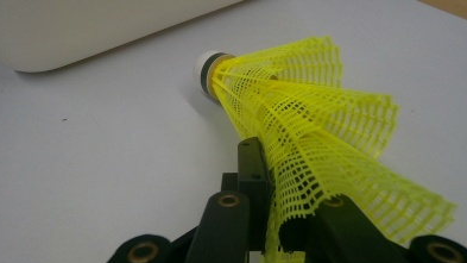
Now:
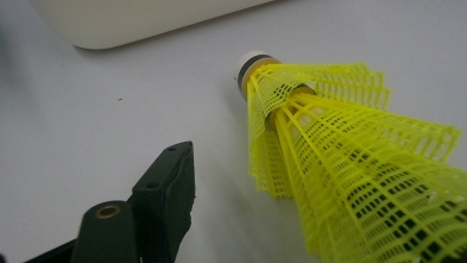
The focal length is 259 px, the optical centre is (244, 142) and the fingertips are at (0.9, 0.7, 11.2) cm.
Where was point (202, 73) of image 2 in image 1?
[159, 81]
